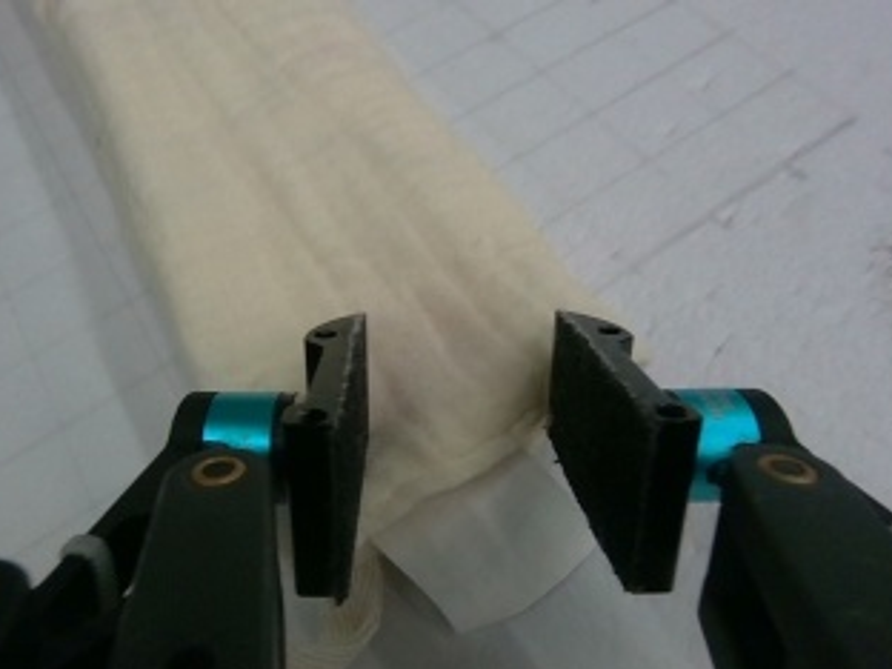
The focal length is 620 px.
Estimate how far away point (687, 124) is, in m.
0.152
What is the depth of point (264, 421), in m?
0.078
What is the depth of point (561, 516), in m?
0.097
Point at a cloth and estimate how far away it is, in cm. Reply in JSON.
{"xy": [315, 207], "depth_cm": 14.0}
